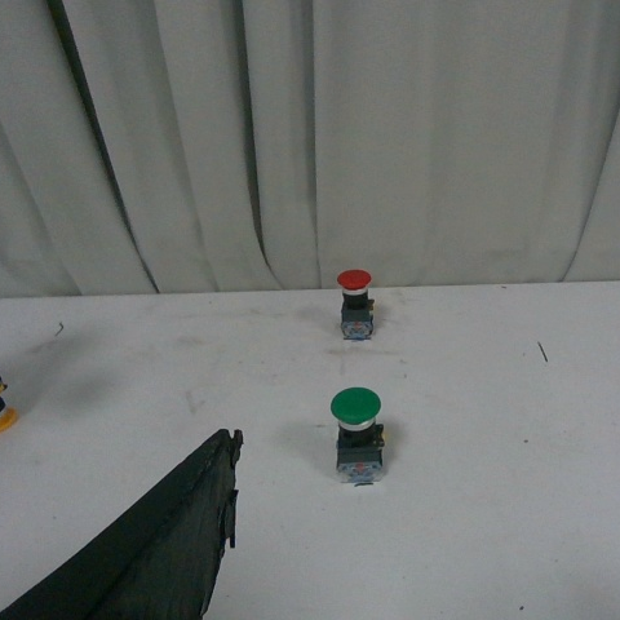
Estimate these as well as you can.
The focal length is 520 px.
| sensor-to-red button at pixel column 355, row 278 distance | 58 cm. |
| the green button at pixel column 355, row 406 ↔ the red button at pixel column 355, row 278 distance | 22 cm. |
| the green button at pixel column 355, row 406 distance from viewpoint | 40 cm. |
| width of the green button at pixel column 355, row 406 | 4 cm. |
